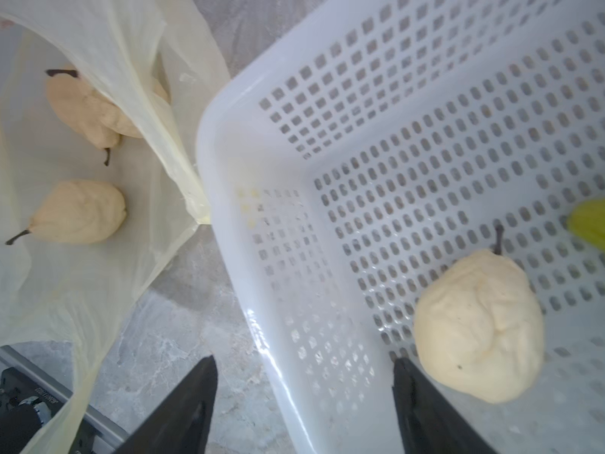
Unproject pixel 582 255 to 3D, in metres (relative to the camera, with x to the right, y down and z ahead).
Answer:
(0.209, 0.020, 0.184)

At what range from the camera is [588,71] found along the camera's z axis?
18.2cm

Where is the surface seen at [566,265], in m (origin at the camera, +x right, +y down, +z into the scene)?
(0.200, 0.027, 0.187)

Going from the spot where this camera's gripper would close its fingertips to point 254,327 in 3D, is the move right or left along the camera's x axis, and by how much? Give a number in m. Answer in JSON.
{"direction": "left", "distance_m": 0.030}

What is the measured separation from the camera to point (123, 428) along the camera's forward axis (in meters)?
0.33

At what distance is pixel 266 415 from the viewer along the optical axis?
267 mm

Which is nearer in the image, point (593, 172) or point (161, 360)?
point (593, 172)

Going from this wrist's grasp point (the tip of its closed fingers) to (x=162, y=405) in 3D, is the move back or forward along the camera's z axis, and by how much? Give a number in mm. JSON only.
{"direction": "back", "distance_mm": 19}

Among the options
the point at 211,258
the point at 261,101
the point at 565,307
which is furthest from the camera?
the point at 211,258

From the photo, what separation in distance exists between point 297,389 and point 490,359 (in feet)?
0.38

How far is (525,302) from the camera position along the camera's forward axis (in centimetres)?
15.3

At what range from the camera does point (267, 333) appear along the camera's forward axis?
5.80 inches

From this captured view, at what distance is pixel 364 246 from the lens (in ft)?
0.75

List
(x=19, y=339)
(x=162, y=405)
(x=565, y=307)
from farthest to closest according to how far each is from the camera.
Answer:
(x=19, y=339)
(x=565, y=307)
(x=162, y=405)

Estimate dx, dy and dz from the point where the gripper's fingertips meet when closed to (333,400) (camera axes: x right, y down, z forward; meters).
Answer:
(0.017, 0.052, 0.066)

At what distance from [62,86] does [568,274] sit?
1.679 ft

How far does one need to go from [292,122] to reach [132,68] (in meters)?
0.10

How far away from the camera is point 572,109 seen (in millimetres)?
185

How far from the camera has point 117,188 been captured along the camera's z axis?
1.095 feet

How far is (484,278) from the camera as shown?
160 mm

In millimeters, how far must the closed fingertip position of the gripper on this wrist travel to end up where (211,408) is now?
41

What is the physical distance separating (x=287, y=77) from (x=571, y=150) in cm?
21.6

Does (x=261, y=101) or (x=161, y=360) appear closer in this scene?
(x=261, y=101)

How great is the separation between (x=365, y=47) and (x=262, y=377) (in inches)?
11.22

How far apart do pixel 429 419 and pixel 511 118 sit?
0.22 metres

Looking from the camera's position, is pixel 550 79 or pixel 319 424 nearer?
pixel 319 424

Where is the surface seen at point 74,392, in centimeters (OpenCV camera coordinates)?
(-30.5, 20.7, 34.7)
